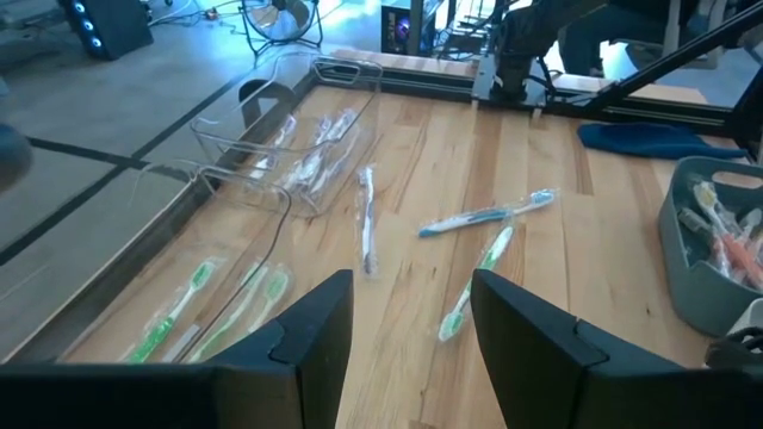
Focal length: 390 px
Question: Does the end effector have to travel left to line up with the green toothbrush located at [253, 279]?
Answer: yes

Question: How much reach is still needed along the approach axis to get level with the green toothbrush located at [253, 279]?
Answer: roughly 26.2 cm

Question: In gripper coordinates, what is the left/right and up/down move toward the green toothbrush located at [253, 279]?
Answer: 14.9 cm left and 14.4 cm down

